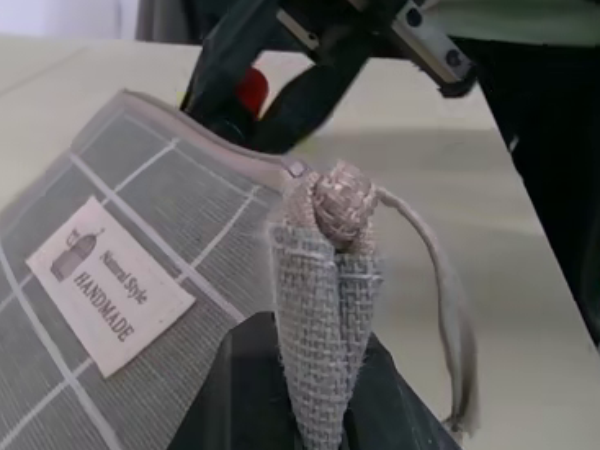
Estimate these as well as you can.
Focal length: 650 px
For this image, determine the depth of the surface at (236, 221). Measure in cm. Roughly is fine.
Its depth is about 14 cm.

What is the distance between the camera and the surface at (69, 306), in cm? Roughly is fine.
Maybe 16 cm.

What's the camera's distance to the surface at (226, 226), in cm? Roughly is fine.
I'd say 14 cm.

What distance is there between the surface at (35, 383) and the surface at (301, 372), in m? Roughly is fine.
About 0.11 m, straight-line.

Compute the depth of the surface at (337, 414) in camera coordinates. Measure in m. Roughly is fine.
It's roughly 0.06 m from the lens.

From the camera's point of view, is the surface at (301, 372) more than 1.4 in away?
Yes.

